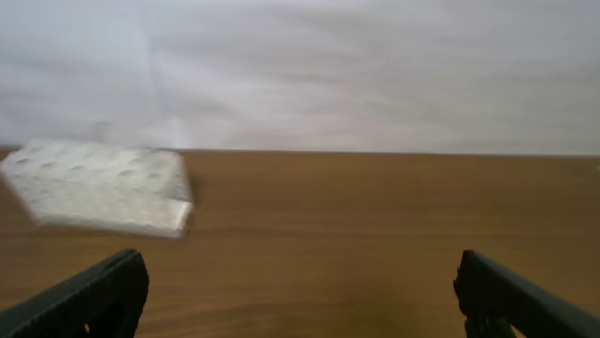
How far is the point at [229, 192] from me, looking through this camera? 46.1cm
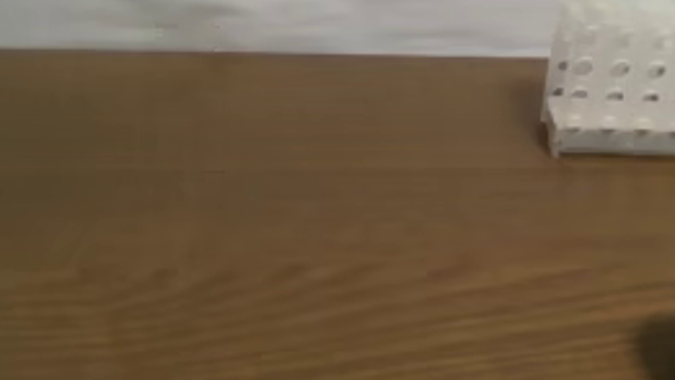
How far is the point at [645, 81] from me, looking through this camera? 48.5cm
